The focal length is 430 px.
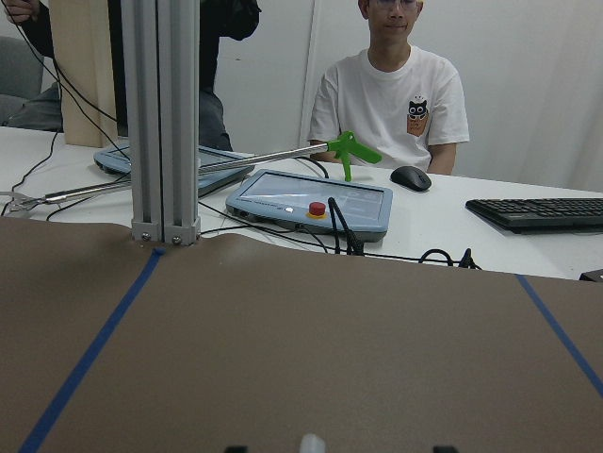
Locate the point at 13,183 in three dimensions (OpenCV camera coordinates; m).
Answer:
(-0.559, -0.080, 0.841)

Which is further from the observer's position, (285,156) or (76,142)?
(76,142)

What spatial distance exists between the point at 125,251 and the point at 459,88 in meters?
1.275

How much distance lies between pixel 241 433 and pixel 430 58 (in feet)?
4.611

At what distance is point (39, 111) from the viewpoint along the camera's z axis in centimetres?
125.0

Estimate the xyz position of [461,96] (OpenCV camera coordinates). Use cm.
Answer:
(51.9, -41.8, 141.6)

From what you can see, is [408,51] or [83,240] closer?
[83,240]

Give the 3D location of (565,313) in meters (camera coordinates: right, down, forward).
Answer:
(0.268, 0.090, 0.440)

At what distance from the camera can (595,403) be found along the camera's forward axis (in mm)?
332

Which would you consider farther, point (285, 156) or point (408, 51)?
point (408, 51)

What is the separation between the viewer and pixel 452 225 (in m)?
0.877

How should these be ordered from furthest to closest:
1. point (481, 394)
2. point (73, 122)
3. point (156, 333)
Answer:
1. point (73, 122)
2. point (156, 333)
3. point (481, 394)

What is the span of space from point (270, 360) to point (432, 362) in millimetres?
132

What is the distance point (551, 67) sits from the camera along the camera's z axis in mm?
2192

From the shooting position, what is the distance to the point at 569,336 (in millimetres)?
407

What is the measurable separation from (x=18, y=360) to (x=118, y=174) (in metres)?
0.680

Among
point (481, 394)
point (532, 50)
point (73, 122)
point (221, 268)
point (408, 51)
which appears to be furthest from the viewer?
point (532, 50)

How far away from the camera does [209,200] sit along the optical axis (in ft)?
2.823

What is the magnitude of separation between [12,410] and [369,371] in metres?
0.245

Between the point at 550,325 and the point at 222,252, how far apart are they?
1.106 ft

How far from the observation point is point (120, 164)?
2.979ft

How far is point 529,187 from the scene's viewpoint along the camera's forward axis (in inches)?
45.45

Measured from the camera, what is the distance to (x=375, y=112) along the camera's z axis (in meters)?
1.425
